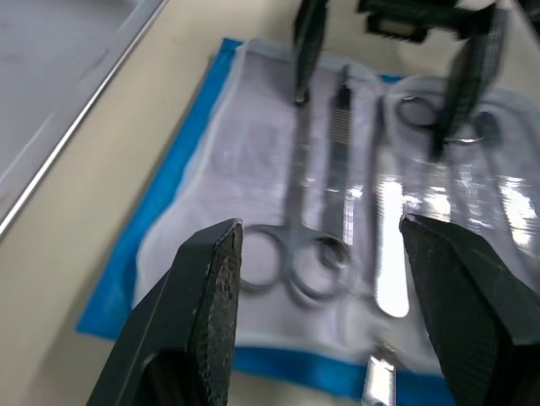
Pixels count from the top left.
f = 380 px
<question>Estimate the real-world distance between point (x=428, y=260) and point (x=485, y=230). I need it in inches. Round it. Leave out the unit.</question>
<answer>3</answer>
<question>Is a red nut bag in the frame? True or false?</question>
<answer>False.</answer>
